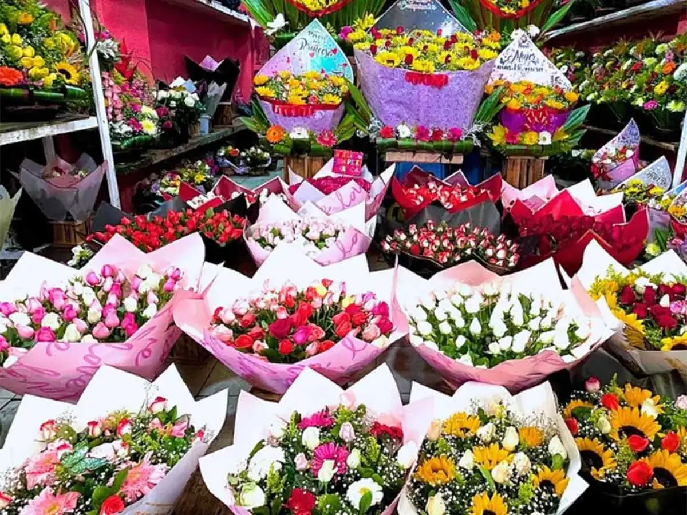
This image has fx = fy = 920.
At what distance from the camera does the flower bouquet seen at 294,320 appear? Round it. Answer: 7 ft
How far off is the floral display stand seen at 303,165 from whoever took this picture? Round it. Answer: 12 ft
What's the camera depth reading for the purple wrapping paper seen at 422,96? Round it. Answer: 11 ft
